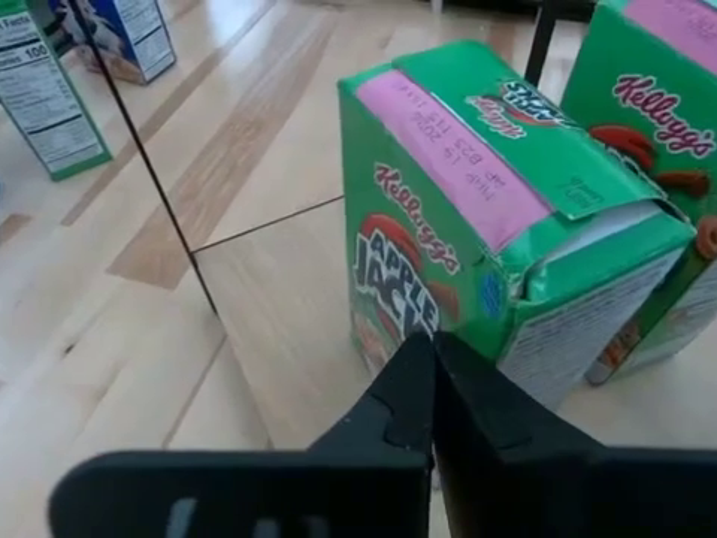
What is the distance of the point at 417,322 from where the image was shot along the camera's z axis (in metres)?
0.122

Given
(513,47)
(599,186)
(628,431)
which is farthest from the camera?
(513,47)

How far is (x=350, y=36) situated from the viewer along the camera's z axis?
1.516ft

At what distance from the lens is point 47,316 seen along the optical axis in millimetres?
272

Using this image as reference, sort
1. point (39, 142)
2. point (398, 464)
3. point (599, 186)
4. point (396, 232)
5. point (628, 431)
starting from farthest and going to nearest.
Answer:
1. point (39, 142)
2. point (628, 431)
3. point (396, 232)
4. point (599, 186)
5. point (398, 464)

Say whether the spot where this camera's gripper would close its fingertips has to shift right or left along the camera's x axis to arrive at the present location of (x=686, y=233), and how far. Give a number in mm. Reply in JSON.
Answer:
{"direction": "right", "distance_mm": 44}

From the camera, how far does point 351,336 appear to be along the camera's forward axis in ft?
0.656

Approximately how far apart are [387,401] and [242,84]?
399 millimetres

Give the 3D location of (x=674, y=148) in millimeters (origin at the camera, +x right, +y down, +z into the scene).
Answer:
(83, -32, 122)

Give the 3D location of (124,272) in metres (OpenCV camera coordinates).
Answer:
(-0.138, 0.002, 0.290)

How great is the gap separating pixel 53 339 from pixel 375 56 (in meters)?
0.343

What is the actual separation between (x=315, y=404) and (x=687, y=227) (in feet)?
0.457

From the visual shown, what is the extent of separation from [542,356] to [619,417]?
10.5cm

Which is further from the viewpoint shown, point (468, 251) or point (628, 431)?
point (628, 431)

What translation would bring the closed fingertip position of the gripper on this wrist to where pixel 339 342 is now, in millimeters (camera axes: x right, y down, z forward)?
(-23, 12, 92)

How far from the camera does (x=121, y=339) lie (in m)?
0.261

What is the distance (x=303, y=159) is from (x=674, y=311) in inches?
10.43

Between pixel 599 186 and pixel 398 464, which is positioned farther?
pixel 599 186

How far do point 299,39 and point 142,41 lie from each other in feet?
0.457

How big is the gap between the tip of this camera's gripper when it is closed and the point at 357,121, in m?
0.055

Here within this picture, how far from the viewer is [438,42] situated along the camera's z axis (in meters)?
0.454

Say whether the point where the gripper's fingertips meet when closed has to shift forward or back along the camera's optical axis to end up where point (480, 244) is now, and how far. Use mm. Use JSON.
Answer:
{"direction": "back", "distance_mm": 26}

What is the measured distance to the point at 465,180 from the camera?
8.7 cm

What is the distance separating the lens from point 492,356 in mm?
91

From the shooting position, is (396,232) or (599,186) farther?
(396,232)

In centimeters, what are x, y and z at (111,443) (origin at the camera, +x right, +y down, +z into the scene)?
(-11.5, 8.1, 22.7)

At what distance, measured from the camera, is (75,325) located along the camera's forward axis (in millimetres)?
268
